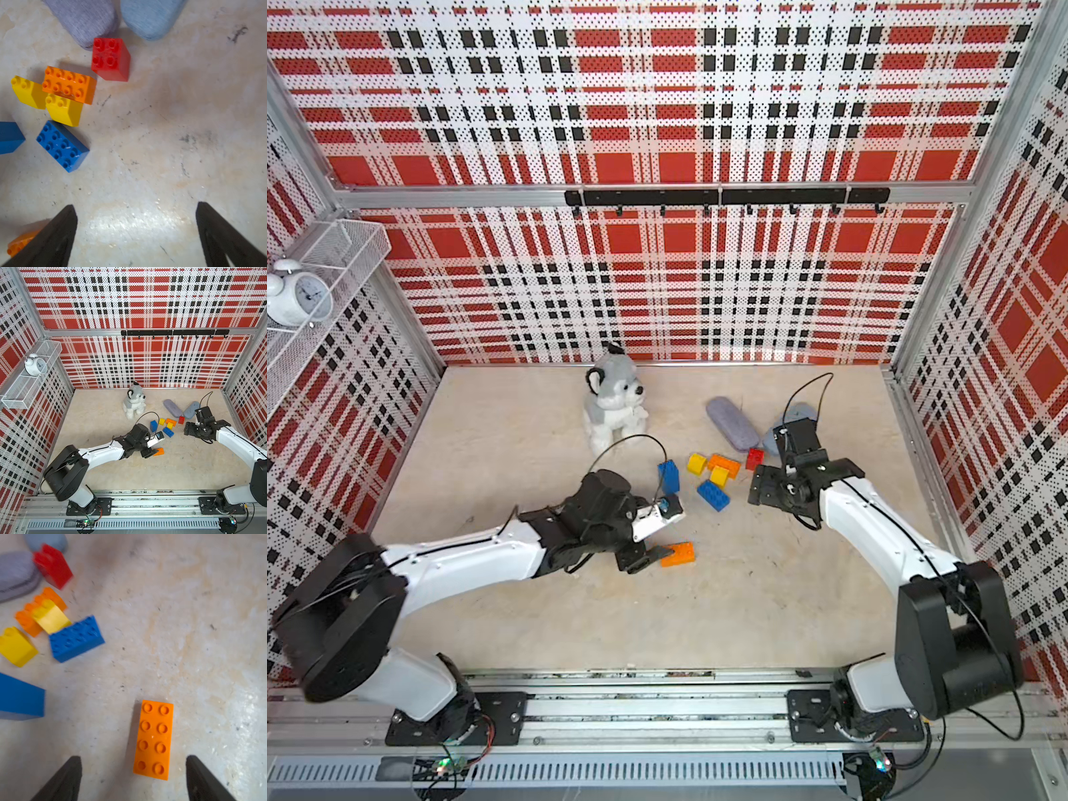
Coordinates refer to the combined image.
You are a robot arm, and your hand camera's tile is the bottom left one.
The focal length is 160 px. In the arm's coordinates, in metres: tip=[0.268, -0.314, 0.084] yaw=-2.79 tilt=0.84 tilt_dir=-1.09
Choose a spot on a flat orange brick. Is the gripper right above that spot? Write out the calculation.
Flat orange brick: at (153, 740)
Where the gripper would land: (140, 754)
Offset right in the image ≈ 0.012 m
Offset up in the image ≈ 0.012 m
Image right, in the arm's axes = (cos(yaw), sin(yaw)) = (cos(-2.79), sin(-2.79)) = (-0.939, -0.344)
Image up, in the arm's axes = (-sin(yaw), cos(yaw)) = (0.344, -0.939)
Move = offset right × image right + offset up × image up = 0.012 × (-0.939, -0.344) + 0.012 × (0.344, -0.939) = (-0.007, -0.015) m
Goal = tip + move = (0.268, -0.314) + (-0.007, -0.015) = (0.261, -0.329) m
Distance to move = √((-0.007)² + (-0.015)²) = 0.017 m
Lined up (within 0.02 m)? 0.017 < 0.02, so yes
